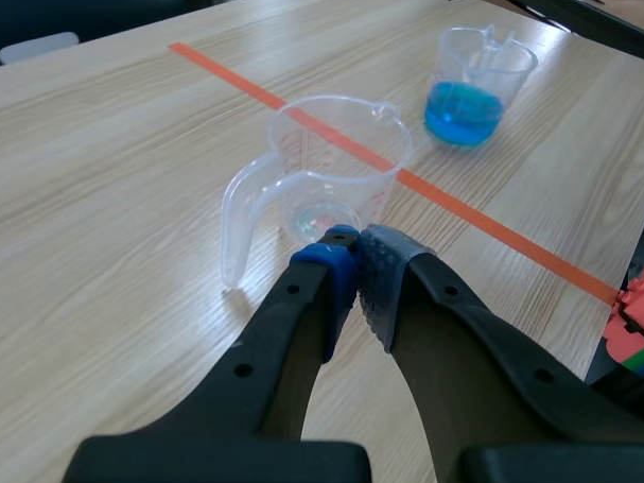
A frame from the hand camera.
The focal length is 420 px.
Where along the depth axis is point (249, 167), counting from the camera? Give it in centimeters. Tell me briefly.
Point (249, 167) lies at roughly 24.4 cm from the camera.
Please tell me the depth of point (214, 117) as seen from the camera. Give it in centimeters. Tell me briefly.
Measured from the camera, point (214, 117) is 42.2 cm away.
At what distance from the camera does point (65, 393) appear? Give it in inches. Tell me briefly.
Point (65, 393) has a depth from the camera of 8.9 in.
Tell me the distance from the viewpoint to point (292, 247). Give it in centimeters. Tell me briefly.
The range from the camera to point (292, 247) is 31.9 cm.
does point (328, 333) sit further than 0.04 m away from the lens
yes
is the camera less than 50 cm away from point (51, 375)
yes
